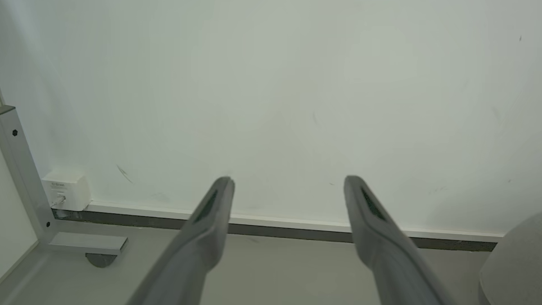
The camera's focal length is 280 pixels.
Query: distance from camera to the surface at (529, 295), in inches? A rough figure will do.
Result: The depth is 17 inches.
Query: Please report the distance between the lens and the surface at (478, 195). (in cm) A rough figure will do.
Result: Somewhere near 71 centimetres.
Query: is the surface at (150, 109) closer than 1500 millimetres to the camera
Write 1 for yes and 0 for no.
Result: 1
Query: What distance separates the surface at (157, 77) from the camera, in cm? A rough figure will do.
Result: 61 centimetres, roughly.
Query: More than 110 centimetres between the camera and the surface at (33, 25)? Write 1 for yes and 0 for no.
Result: 0
